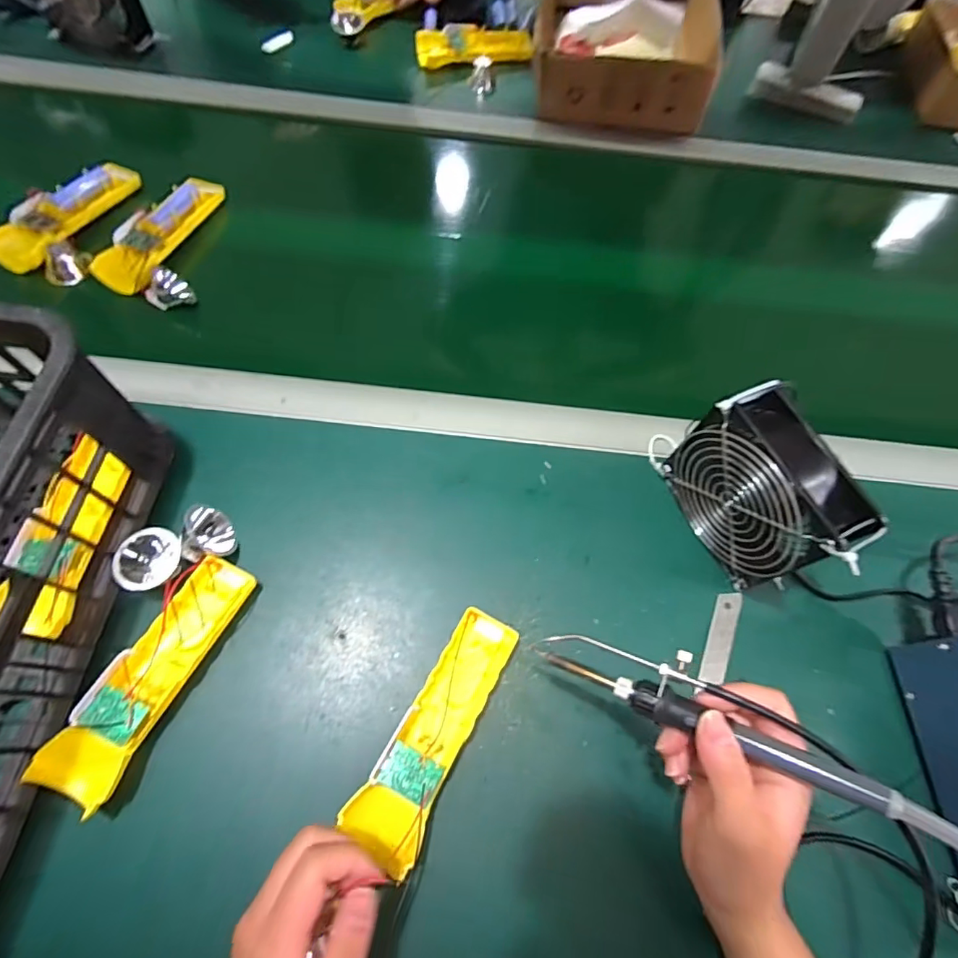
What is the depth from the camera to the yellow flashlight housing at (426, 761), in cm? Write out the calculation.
Edges: (508, 625), (367, 852)
True size parallel to the image plane ≈ 18.0 cm
Size in the image = √((508 − 367)² + (852 − 625)²) = 267 px
Focal length ≈ 510 px
Distance = focal length × true size ÷ size in the image = 510 × 18.0 ÷ 267 = 34.4 cm
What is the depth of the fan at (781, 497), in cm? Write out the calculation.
Edges: (726, 398), (859, 575)
True size parallel to the image plane ≈ 16.5 cm
Size in the image = √((859 − 726)² + (575 − 398)²) = 221 px
Distance = focal length × true size ÷ size in the image = 510 × 16.5 ÷ 221 = 38.1 cm
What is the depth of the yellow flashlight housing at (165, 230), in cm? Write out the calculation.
Edges: (204, 180), (106, 287)
True size parallel to the image plane ≈ 15.2 cm
Size in the image = √((204 − 106)² + (287 − 180)²) = 145 px
Distance = focal length × true size ÷ size in the image = 510 × 15.2 ÷ 145 = 53.5 cm
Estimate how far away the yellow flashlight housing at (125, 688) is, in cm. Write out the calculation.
Edges: (224, 560), (60, 794)
True size parallel to the image plane ≈ 19.7 cm
Size in the image = √((224 − 60)² + (794 − 560)²) = 286 px
Distance = focal length × true size ÷ size in the image = 510 × 19.7 ÷ 286 = 35.1 cm
